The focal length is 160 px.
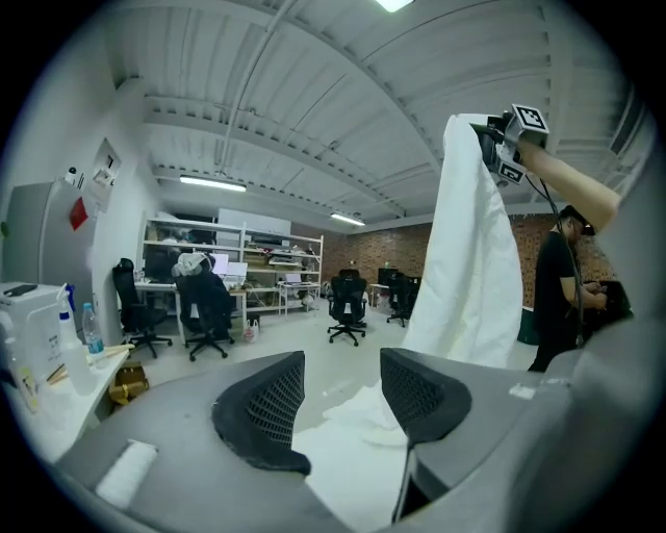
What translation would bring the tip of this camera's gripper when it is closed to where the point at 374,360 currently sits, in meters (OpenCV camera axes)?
(0.461, 1.104, 1.711)

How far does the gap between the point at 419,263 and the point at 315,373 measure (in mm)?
3483

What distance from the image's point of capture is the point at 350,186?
277.4cm

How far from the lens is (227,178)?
8.484ft

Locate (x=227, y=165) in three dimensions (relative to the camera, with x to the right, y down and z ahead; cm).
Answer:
(-196.9, -189.0, 216.7)

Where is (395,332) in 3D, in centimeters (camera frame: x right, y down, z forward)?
(109.7, 117.0, 273.2)

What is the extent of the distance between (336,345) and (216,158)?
3617 millimetres

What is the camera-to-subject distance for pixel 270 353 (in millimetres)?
1790

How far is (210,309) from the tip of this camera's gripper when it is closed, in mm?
1980

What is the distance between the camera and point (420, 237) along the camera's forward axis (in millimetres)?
3765

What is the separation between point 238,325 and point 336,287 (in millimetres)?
1792

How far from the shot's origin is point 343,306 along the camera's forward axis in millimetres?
2244

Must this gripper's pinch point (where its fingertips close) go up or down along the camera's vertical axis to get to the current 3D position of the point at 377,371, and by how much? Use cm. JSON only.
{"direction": "down", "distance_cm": 111.4}

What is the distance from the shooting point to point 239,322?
2362 millimetres

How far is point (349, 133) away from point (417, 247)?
123.35 inches

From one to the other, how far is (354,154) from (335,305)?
2318 mm

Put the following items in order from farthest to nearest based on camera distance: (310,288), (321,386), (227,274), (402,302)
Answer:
(310,288)
(402,302)
(227,274)
(321,386)

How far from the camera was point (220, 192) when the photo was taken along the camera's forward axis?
2823mm

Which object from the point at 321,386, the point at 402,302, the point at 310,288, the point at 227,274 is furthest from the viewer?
the point at 310,288

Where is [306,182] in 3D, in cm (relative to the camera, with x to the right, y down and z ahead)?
(-63.5, -180.8, 296.6)

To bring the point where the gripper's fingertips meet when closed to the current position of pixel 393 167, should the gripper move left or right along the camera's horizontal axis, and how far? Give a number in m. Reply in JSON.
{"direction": "right", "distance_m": 0.936}

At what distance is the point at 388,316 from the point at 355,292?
1959mm

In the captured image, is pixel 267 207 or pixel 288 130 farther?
pixel 267 207

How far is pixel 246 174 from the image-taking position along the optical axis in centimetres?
253.7

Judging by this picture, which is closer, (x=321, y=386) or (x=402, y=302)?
(x=321, y=386)

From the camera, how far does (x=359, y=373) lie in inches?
61.80

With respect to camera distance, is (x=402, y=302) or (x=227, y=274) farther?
(x=402, y=302)
